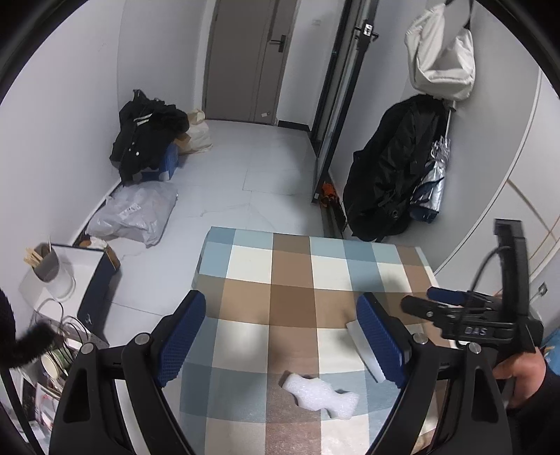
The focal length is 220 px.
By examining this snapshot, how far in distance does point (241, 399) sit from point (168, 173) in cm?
121.4

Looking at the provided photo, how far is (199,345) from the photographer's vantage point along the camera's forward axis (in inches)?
8.37

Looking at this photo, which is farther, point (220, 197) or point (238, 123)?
point (238, 123)

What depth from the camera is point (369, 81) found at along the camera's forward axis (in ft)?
2.472

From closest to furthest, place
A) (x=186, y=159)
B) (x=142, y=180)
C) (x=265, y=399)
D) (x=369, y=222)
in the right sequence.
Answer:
(x=265, y=399)
(x=369, y=222)
(x=142, y=180)
(x=186, y=159)

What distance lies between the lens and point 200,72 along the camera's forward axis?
5.304 ft

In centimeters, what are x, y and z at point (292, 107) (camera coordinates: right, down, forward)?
(13.1, -140.4, 201.2)

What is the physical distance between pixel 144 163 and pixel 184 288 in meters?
0.563

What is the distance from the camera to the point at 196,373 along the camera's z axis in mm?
189

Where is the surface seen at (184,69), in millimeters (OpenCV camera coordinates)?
(-855, -1495, 1335)

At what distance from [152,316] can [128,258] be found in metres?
0.286

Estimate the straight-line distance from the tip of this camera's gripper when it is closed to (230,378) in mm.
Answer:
146

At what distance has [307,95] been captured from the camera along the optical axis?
189.8cm

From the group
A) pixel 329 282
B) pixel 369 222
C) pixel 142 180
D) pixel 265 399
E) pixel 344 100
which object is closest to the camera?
pixel 265 399

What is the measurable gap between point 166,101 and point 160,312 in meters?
1.528

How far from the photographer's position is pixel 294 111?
80.47 inches

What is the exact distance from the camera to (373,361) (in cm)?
22.7

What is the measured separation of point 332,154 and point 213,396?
1.005 metres

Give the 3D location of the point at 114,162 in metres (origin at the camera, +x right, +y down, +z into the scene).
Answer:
(-0.862, -0.392, 0.820)

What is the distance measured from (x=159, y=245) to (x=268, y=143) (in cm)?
130.1

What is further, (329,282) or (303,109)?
(303,109)

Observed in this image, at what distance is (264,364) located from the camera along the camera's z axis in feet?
0.702

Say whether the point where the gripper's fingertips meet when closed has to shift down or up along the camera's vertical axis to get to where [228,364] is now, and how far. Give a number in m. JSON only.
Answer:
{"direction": "down", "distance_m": 0.107}

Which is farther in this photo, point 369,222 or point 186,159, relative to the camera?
point 186,159

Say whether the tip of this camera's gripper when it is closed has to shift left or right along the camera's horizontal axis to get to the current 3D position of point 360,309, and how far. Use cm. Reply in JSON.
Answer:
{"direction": "right", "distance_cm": 4.2}

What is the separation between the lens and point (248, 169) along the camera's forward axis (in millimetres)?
1331

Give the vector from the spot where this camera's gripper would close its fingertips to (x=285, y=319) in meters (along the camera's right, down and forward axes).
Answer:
(0.006, 0.068, 0.129)
